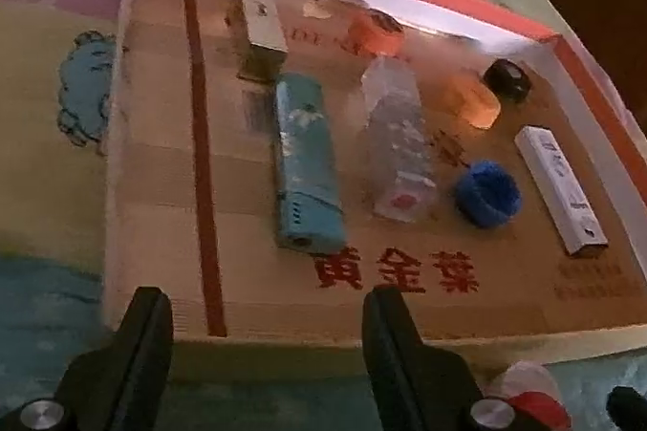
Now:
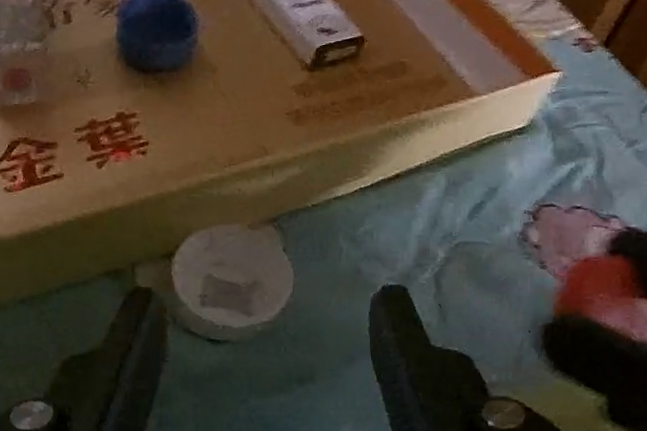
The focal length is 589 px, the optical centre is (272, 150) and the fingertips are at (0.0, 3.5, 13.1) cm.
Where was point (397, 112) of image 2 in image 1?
[625, 316]
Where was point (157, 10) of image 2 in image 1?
[495, 181]
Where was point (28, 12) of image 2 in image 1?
[421, 149]
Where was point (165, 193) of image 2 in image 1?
[508, 339]
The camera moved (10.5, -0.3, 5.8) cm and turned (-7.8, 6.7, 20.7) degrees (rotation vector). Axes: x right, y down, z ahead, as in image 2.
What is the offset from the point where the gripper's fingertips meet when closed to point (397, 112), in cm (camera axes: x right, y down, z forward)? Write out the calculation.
Match in image 1: (625, 316)
Lens distortion: too large to triangulate
Depth by eye ≈ 22.0 cm
Right of the camera = (x − centre x) × depth / focal length = (397 − 272) × 22.0 / 589 = 4.7 cm
Down from the camera = (y − centre y) × depth / focal length = (112 − 150) × 22.0 / 589 = -1.4 cm
Offset = (right, down, depth) − fingertips = (4.7, -1.4, 22.0) − (0.0, 3.5, 13.1) = (4.7, -4.9, 8.9) cm
Would closing now pinch that exact spot? no
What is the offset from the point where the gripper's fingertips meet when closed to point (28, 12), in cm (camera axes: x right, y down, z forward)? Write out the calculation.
Match in image 1: (421, 149)
Lens distortion: too large to triangulate
Depth by eye ≈ 18.1 cm
Right of the camera ≈ -8.2 cm
Down from the camera ≈ -4.6 cm
Offset = (right, down, depth) − fingertips = (-8.2, -4.6, 18.1) − (0.0, 3.5, 13.1) = (-8.2, -8.1, 5.0) cm
Would closing now pinch that exact spot? no
